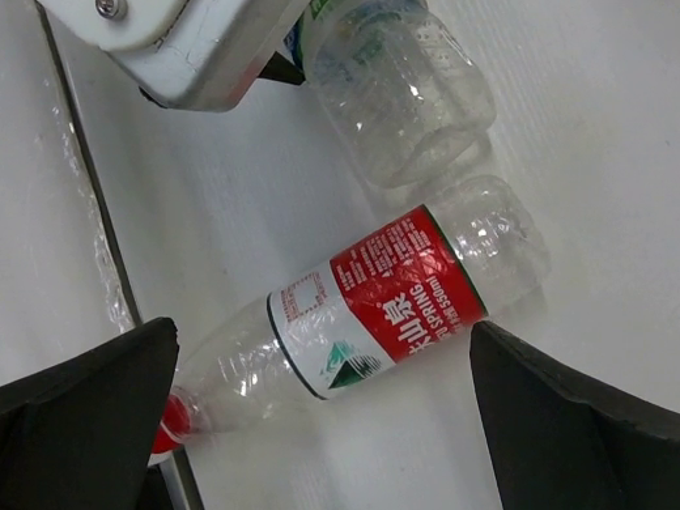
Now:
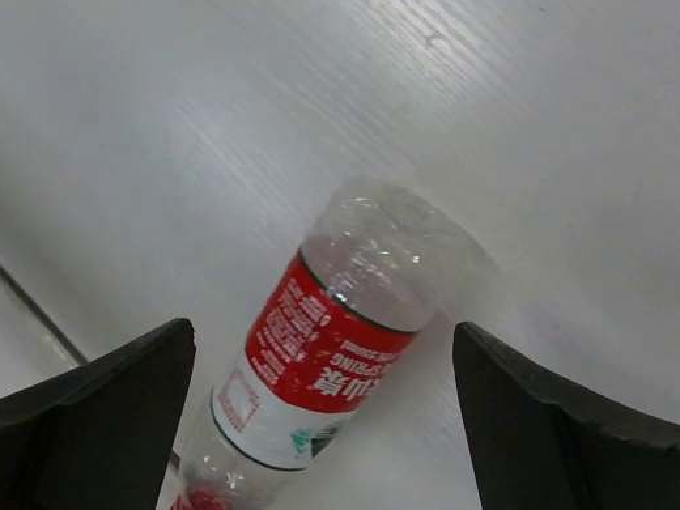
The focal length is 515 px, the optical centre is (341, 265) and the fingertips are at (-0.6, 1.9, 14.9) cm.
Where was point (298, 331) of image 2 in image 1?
[396, 253]
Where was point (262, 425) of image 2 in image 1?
[314, 323]
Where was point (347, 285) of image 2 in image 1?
[456, 235]
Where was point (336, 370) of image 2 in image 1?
[409, 300]
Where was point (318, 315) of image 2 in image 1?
[421, 246]
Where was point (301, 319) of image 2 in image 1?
[403, 245]
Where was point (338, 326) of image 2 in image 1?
[434, 261]
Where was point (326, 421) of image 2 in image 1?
[369, 350]
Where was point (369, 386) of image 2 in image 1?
[421, 338]
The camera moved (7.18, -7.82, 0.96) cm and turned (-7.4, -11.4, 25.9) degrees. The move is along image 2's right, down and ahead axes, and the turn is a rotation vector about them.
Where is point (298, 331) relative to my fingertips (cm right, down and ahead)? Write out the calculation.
Match in image 1: (396, 253)
Lens distortion: small
With the camera's turn undone = (396, 253) rotated by (7.4, 11.4, -25.9) degrees = (475, 138)
Disparity in y = 138 - 331 = -193 px
Pixels from centre = 138 - 265 = -127 px
Depth = (focal length · move down - pixels from centre · move ahead) / disparity = (515 · (-7.82) - (-127) · 0.96) / (-193) = (-4027.3 - (-121.92)) / (-193) = -3905.38 / (-193) = 20.2 cm
Right of the camera = (x - centre x) · depth / focal length = (298 - 341) · 20.2 / 515 = -1.7 cm
Down from the camera = (y - centre y) · depth / focal length = (331 - 265) · 20.2 / 515 = 2.6 cm
From the fingertips = (right, down, depth) - fingertips = (-1.7, 2.6, 20.2) - (-0.6, 1.9, 14.9) = (-1.1, 0.7, 5.3) cm
Is that point where the fingertips would close? no
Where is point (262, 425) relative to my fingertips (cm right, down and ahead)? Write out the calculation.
Match in image 1: (314, 323)
Lens distortion: small
With the camera's turn undone = (314, 323) rotated by (7.4, 11.4, -25.9) degrees = (427, 242)
Disparity in y = 242 - 425 = -183 px
Pixels from centre = 242 - 265 = -23 px
Depth = (focal length · move down - pixels from centre · move ahead) / disparity = (515 · (-7.82) - (-23) · 0.96) / (-183) = (-4027.3 - (-22.08)) / (-183) = -4005.22 / (-183) = 21.9 cm
Right of the camera = (x - centre x) · depth / focal length = (262 - 341) · 21.9 / 515 = -3.4 cm
Down from the camera = (y - centre y) · depth / focal length = (425 - 265) · 21.9 / 515 = 6.8 cm
From the fingertips = (right, down, depth) - fingertips = (-3.4, 6.8, 21.9) - (-0.6, 1.9, 14.9) = (-2.8, 4.9, 7.0) cm
Is that point where the fingertips would close? no
